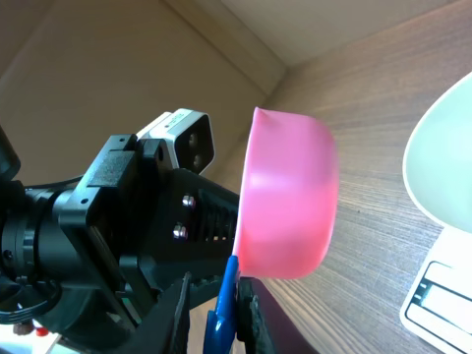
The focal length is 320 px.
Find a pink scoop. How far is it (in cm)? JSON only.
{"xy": [287, 205], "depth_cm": 11.1}
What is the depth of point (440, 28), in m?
0.492
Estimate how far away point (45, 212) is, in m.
0.168
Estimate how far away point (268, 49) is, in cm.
94.4
